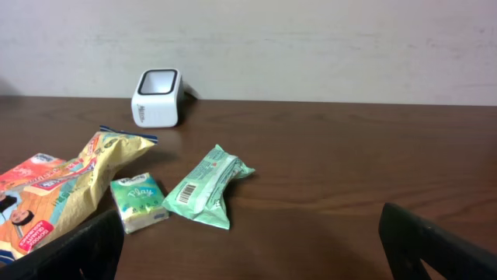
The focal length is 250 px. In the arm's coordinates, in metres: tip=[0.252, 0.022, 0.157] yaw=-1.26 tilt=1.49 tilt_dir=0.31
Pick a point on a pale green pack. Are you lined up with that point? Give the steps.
Pale green pack: at (194, 201)
Going straight down, the gripper lands: below the picture
Offset right in the picture: about -0.064 m
Offset up in the picture: about 0.154 m
Picture right, in the arm's axes = (cos(yaw), sin(yaw)) = (cos(-1.26), sin(-1.26)) = (0.306, -0.952)
Picture up, in the arm's axes = (-sin(yaw), cos(yaw)) = (0.952, 0.306)
Move = offset right * picture right + offset up * picture up = -0.064 * (0.306, -0.952) + 0.154 * (0.952, 0.306) = (0.127, 0.108) m
Target = tip + move = (0.252, 0.022) + (0.127, 0.108) = (0.379, 0.130) m
Length of the move = sqrt(0.127^2 + 0.108^2) = 0.167 m
Lined up (within 0.02 m)? 0.167 >= 0.02, so no
